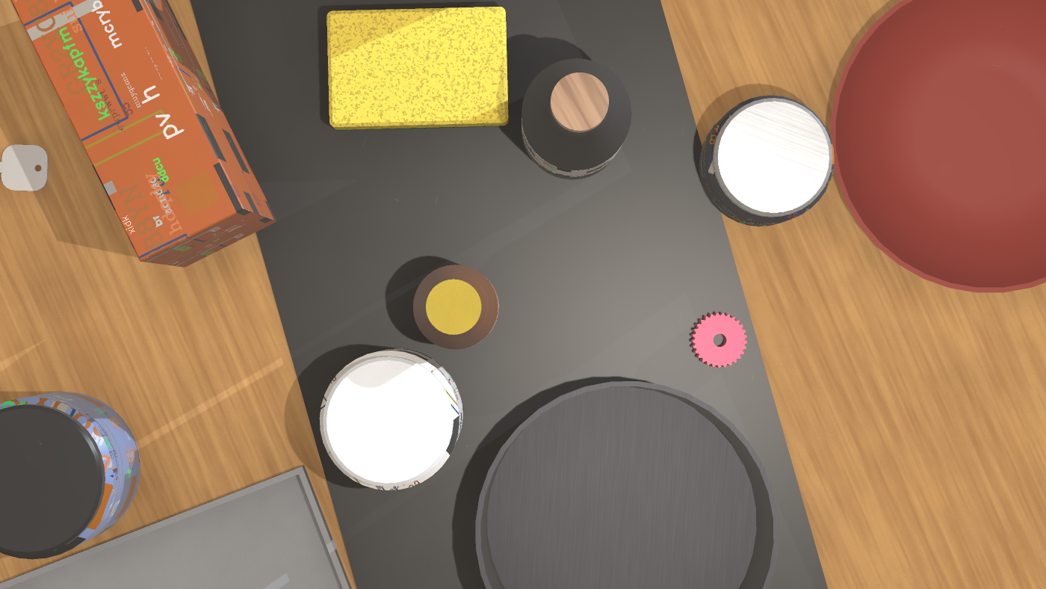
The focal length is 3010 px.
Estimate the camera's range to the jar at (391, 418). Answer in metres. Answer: 1.65 metres.
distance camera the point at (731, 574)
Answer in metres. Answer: 1.77 metres.
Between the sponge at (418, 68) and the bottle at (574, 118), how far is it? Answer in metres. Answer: 0.22 metres.
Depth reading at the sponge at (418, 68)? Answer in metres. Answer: 1.74 metres.
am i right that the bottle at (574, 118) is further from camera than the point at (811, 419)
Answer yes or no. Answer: No.
